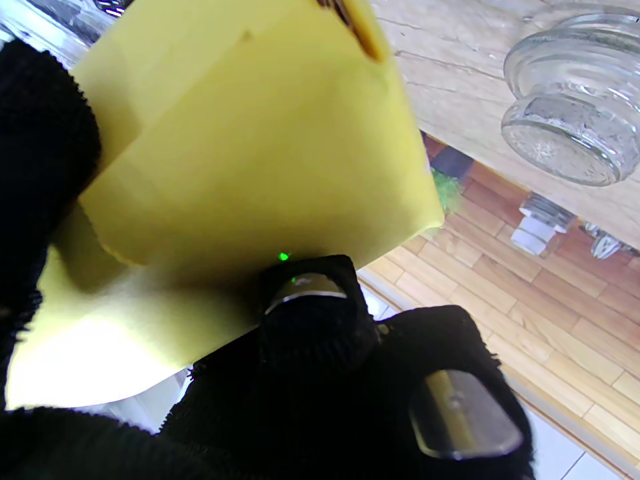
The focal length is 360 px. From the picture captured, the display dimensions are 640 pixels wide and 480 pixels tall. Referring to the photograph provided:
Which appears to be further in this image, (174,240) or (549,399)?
(549,399)

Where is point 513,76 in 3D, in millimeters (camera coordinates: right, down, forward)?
(105, -89, 212)

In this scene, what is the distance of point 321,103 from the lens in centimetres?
7.3

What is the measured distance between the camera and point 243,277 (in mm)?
95

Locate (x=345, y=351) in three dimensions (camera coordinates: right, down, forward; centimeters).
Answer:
(0.4, 2.1, 6.8)

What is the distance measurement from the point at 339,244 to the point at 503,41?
19.8 centimetres

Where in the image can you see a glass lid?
[607, 121]

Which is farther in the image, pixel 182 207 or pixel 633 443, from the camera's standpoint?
pixel 633 443

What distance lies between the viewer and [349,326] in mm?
71

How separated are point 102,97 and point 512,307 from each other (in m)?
0.569

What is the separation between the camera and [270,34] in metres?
0.063

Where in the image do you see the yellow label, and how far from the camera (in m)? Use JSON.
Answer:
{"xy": [246, 133], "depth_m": 0.072}

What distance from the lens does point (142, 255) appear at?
79 mm

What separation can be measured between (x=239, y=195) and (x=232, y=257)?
0.018 meters

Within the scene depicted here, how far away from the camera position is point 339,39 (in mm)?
67

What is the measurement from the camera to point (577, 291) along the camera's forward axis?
51.6cm

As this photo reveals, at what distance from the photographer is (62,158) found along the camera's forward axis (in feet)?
0.204

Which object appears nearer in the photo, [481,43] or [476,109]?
[481,43]

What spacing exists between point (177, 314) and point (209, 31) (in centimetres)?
6.8
